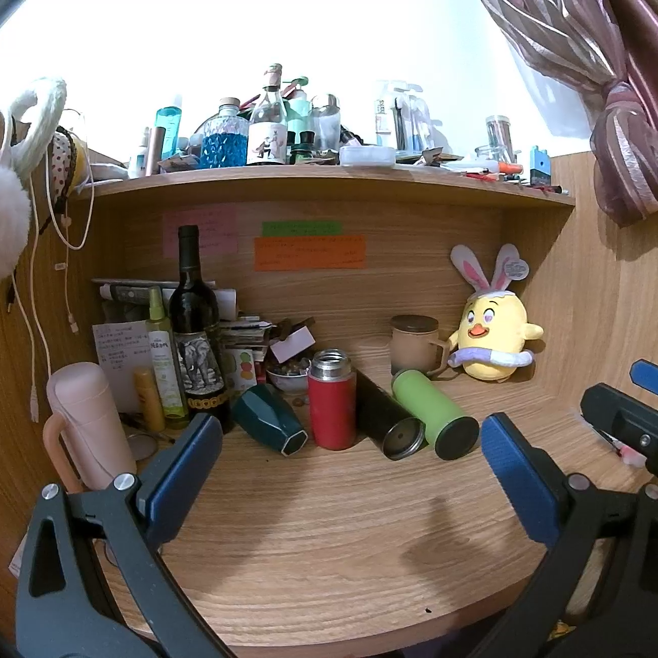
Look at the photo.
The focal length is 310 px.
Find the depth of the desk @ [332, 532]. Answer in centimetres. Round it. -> 26 cm
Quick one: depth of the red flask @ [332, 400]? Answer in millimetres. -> 369 mm
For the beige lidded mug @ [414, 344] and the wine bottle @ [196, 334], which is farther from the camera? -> The beige lidded mug
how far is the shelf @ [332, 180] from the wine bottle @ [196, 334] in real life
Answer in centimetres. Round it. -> 26 cm
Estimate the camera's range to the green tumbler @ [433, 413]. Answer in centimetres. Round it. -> 38 cm
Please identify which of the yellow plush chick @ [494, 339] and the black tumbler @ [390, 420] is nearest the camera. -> The black tumbler
